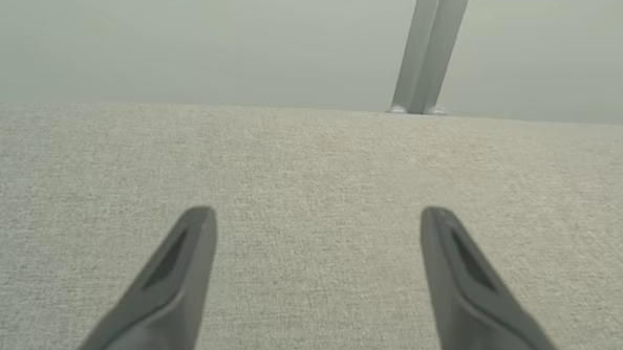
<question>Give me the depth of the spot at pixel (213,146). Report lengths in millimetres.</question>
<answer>About 346 mm.</answer>
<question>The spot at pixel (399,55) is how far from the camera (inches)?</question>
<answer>About 28.8 in.</answer>
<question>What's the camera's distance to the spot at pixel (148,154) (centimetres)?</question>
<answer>About 32.5 cm.</answer>
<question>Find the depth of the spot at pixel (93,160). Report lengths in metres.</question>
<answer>About 0.313 m.</answer>
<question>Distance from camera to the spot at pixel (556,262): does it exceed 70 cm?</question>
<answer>No.</answer>
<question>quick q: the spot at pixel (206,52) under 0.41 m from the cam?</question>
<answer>No.</answer>
